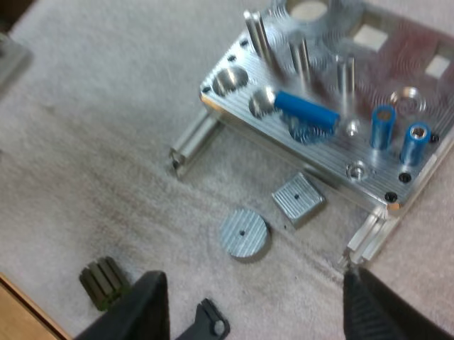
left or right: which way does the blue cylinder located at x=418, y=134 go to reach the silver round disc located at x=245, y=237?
left

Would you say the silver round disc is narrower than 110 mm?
yes

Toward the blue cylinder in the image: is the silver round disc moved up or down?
up

